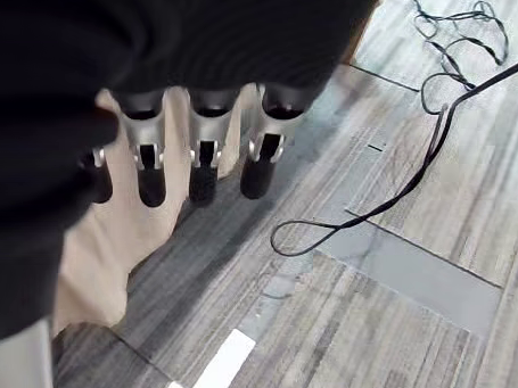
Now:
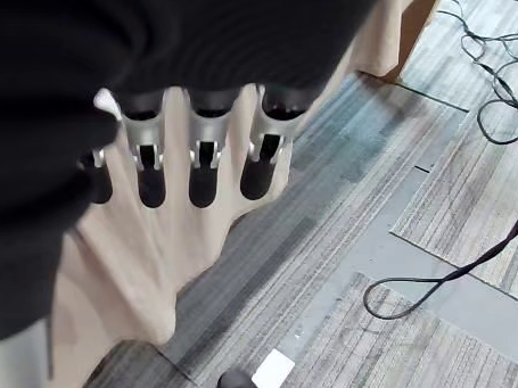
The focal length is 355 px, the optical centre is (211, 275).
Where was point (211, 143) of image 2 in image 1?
on the gripper
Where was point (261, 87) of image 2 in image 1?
on the gripper
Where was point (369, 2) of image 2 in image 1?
on the gripper
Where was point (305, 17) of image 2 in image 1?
on the gripper
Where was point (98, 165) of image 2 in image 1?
on the gripper
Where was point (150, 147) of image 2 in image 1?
on the gripper
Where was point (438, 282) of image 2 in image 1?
on the gripper
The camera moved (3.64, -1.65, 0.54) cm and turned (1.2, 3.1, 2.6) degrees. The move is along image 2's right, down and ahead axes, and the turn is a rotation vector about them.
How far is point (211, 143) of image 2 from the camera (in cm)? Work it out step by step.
Match in image 1: it moves with the camera, so can't triangulate
Estimated depth: about 16.0 cm
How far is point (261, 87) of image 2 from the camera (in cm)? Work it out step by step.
Match in image 1: it moves with the camera, so can't triangulate
Estimated depth: about 7.1 cm
